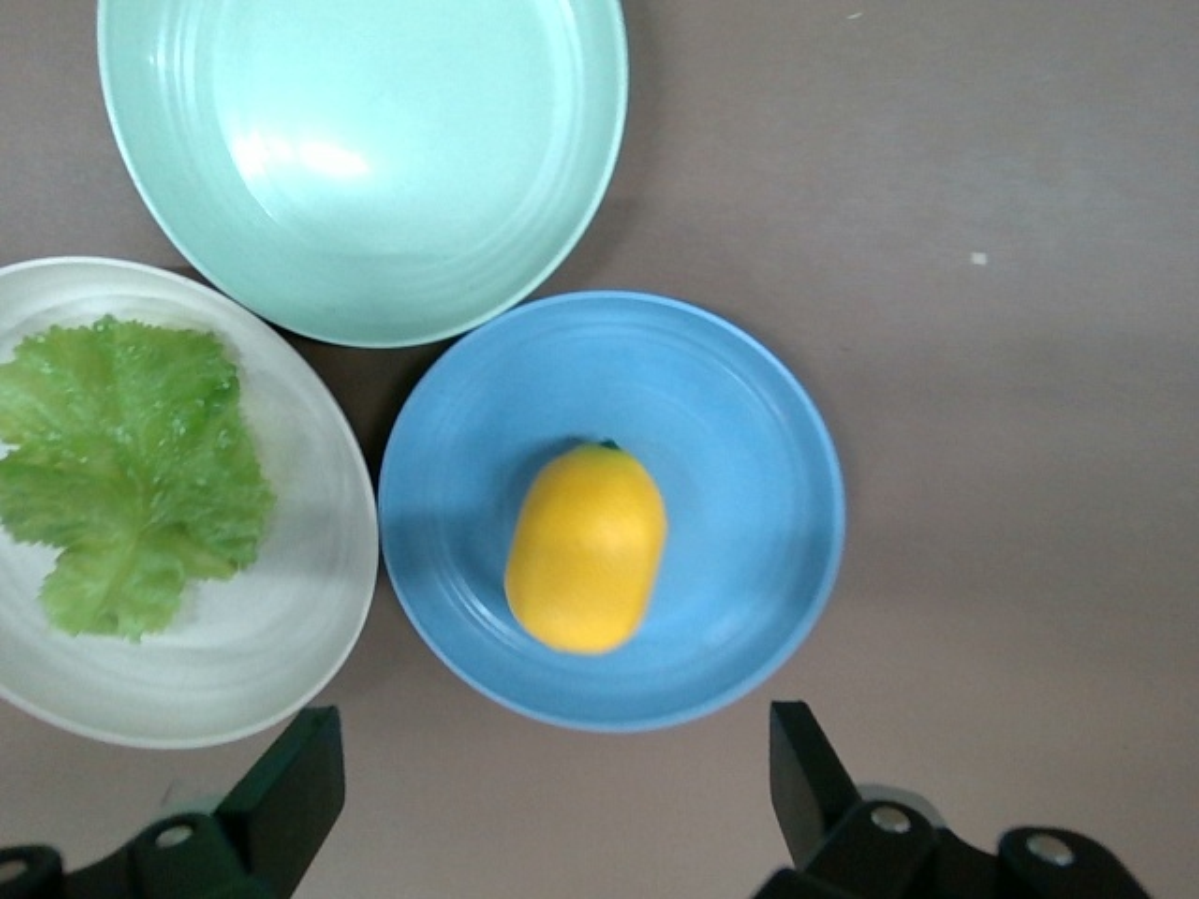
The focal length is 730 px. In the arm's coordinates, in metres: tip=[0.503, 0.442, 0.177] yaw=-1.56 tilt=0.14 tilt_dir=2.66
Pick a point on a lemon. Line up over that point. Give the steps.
Lemon: at (589, 538)
Going straight down, the gripper lands at: (592, 539)
Gap right in the picture: about -0.001 m
Gap up in the picture: about 0.000 m
Picture right, in the arm's axes = (cos(yaw), sin(yaw)) = (cos(-1.56), sin(-1.56)) = (0.011, -1.000)
Picture up, in the arm's axes = (-sin(yaw), cos(yaw)) = (1.000, 0.011)
Move = gap right * picture right + gap up * picture up = -0.001 * (0.011, -1.000) + 0.000 * (1.000, 0.011) = (0.000, 0.001) m
Target = tip + move = (0.503, 0.442) + (0.000, 0.001) = (0.503, 0.443) m
Distance to move = sqrt(0.000^2 + 0.001^2) = 0.001 m
Lined up before moving (within 0.02 m)? 0.001 < 0.02, so yes
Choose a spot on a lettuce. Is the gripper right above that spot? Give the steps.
Lettuce: at (132, 472)
Going straight down, the gripper lands at: (592, 539)
Gap right in the picture: about -0.189 m
Gap up in the picture: about 0.021 m
Picture right, in the arm's axes = (cos(yaw), sin(yaw)) = (cos(-1.56), sin(-1.56)) = (0.011, -1.000)
Picture up, in the arm's axes = (-sin(yaw), cos(yaw)) = (1.000, 0.011)
Move = gap right * picture right + gap up * picture up = -0.189 * (0.011, -1.000) + 0.021 * (1.000, 0.011) = (0.019, 0.189) m
Target = tip + move = (0.503, 0.442) + (0.019, 0.189) = (0.522, 0.631) m
Distance to move = sqrt(0.019^2 + 0.189^2) = 0.190 m
Lined up (within 0.02 m)? 0.190 >= 0.02, so no
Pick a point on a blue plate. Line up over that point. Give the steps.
Blue plate: at (639, 369)
Going straight down, the gripper lands at: (592, 539)
Gap right in the picture: about 0.018 m
Gap up in the picture: about 0.058 m
Picture right, in the arm's axes = (cos(yaw), sin(yaw)) = (cos(-1.56), sin(-1.56)) = (0.011, -1.000)
Picture up, in the arm's axes = (-sin(yaw), cos(yaw)) = (1.000, 0.011)
Move = gap right * picture right + gap up * picture up = 0.018 * (0.011, -1.000) + 0.058 * (1.000, 0.011) = (0.058, -0.017) m
Target = tip + move = (0.503, 0.442) + (0.058, -0.017) = (0.561, 0.425) m
Distance to move = sqrt(0.058^2 + (-0.017)^2) = 0.060 m
Lined up before moving (within 0.02 m)? 0.060 >= 0.02, so no
